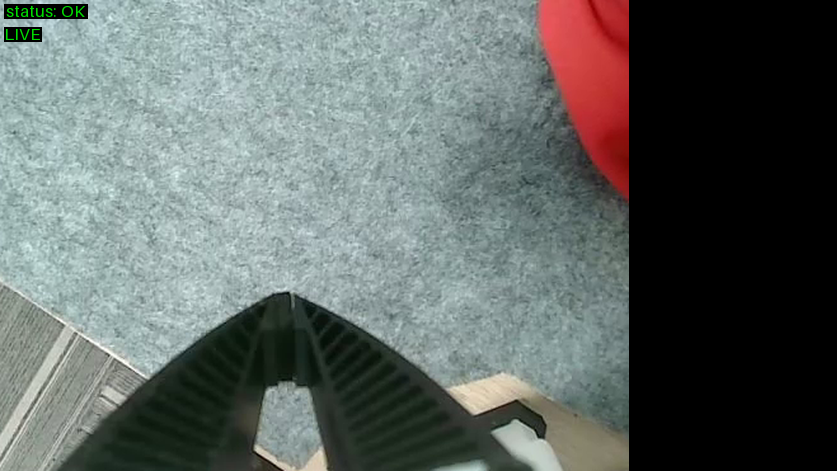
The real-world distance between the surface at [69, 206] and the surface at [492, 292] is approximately 6.8 inches.
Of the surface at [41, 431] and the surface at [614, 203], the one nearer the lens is the surface at [614, 203].
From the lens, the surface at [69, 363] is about 40.9 inches away.
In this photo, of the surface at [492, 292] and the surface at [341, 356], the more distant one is the surface at [492, 292].
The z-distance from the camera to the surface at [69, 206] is 9.4 inches.
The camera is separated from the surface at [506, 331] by 8.8 inches.
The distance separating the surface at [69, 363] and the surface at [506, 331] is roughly 38.5 inches.
